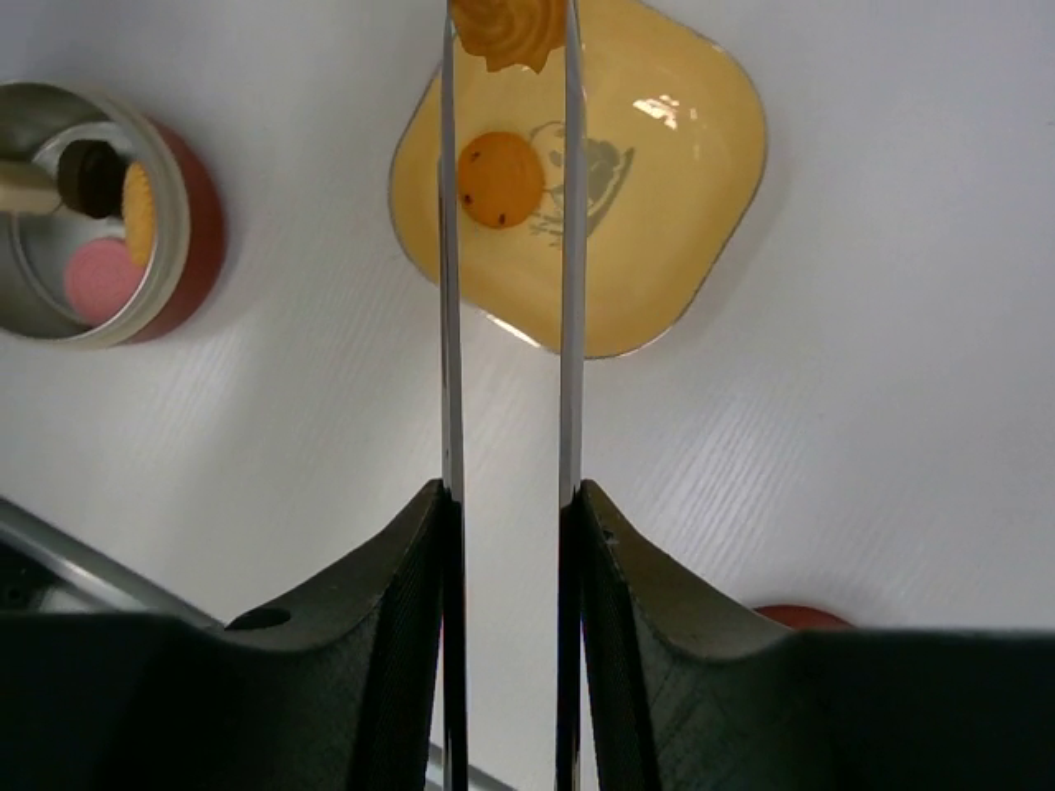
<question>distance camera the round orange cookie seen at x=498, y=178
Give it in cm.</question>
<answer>29.6 cm.</answer>
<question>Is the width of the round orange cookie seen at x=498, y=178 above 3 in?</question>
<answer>No.</answer>
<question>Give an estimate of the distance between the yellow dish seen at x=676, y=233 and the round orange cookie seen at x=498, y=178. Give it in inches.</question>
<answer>3.4 in.</answer>
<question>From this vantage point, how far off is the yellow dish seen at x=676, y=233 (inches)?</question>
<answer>11.6 in.</answer>
